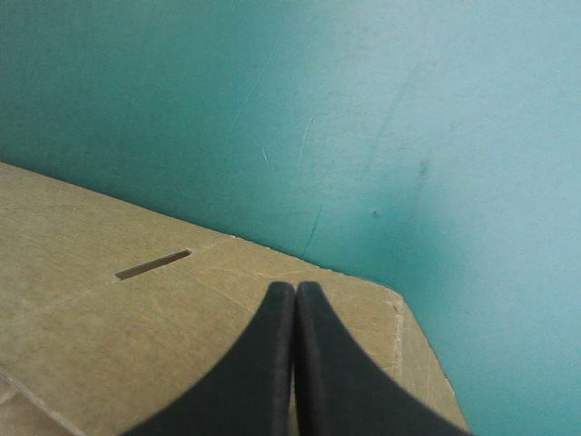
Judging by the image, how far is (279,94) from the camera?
0.896 ft

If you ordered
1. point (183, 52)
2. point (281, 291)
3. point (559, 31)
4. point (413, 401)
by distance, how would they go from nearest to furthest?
point (413, 401), point (281, 291), point (559, 31), point (183, 52)

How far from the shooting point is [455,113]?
248 millimetres

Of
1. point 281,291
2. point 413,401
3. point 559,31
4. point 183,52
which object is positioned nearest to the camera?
point 413,401

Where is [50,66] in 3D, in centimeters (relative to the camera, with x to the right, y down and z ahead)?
(-16.5, -9.0, 31.2)

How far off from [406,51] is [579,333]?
6.96 inches

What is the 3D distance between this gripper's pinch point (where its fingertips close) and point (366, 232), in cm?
14.7

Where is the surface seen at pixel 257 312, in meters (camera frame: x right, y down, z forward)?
(-0.007, 0.026, 0.100)

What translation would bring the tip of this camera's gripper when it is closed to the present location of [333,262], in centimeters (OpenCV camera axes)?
(2.5, 0.7, 14.6)

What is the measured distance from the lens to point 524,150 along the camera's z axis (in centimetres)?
24.0

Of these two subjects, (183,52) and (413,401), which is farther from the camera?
(183,52)

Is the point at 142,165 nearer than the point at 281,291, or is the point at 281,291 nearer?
the point at 281,291

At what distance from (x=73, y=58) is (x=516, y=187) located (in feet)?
0.953

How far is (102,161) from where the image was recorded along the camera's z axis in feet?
1.001

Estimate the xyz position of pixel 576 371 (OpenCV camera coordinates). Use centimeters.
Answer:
(15.1, 9.1, 23.7)

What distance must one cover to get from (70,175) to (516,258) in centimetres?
28.6

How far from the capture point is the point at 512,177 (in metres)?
0.242

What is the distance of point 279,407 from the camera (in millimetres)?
66

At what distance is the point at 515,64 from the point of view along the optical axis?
0.787 ft

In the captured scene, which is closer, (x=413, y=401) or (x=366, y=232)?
(x=413, y=401)

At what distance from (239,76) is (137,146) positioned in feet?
0.272

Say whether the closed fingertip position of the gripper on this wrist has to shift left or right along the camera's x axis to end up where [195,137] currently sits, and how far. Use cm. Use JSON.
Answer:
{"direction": "left", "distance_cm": 6.2}

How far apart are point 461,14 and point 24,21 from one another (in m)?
0.287

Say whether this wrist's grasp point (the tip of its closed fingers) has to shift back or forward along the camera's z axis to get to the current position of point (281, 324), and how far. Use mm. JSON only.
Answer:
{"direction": "back", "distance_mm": 28}

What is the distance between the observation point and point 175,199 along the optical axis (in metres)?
0.293

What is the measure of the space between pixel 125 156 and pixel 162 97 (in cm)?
4.7

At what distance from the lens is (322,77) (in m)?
0.266
